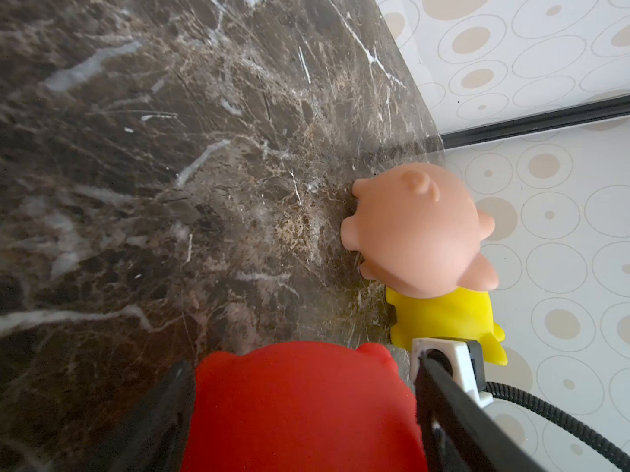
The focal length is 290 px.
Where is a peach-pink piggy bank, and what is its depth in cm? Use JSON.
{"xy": [416, 228], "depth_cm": 22.0}
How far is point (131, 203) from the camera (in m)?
0.117
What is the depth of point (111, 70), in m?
0.114
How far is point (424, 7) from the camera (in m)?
0.453
